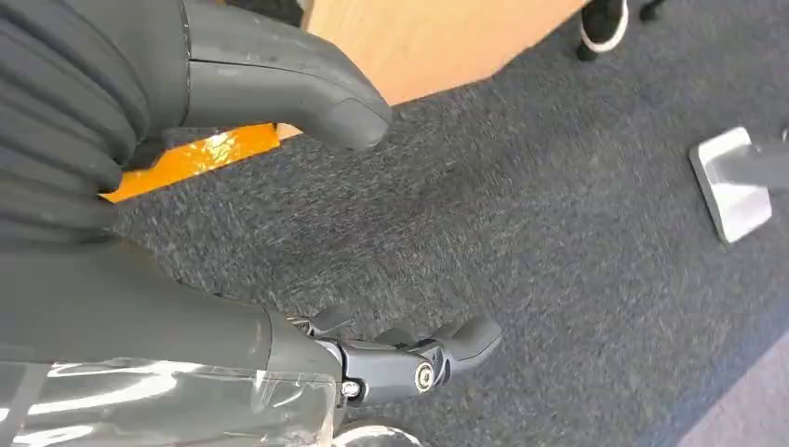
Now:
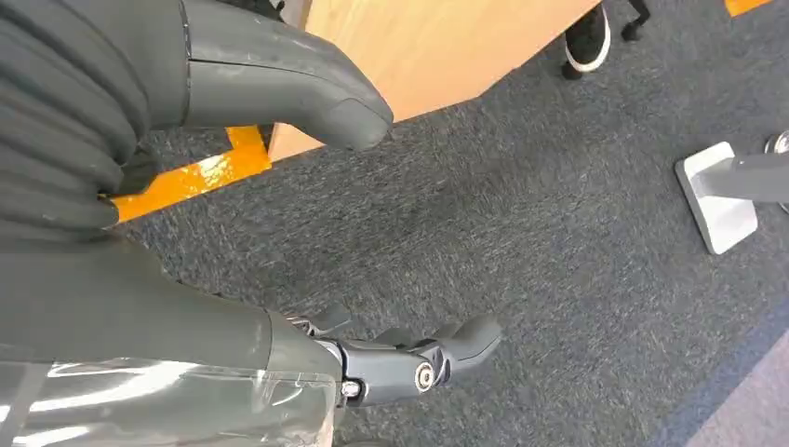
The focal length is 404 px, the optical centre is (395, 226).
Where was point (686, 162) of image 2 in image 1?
[700, 148]
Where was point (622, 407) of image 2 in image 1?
[627, 392]
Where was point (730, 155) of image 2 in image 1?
[747, 141]
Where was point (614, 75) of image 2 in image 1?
[629, 57]
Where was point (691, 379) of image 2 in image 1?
[698, 366]
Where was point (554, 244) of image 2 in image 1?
[563, 228]
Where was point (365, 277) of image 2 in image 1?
[372, 257]
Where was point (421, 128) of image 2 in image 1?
[431, 108]
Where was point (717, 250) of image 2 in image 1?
[729, 238]
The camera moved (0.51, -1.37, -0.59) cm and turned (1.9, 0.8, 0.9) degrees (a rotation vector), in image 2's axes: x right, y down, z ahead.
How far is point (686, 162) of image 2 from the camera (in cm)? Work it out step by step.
In image 1: (700, 148)
Lens distortion: small
Without the rotation = (700, 148) rotated by (-1.9, -0.8, -0.9) degrees = (688, 158)
Shift in y = 158 − 162 = -4 px, too small to triangulate
Depth by eye ≈ 125.2 cm
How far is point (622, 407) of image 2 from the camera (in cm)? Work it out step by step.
In image 1: (627, 392)
Lens distortion: small
Without the rotation = (627, 392) rotated by (-1.9, -0.8, -0.9) degrees = (625, 403)
Shift in y = 403 − 407 = -4 px, too small to triangulate
Depth by eye ≈ 106.6 cm
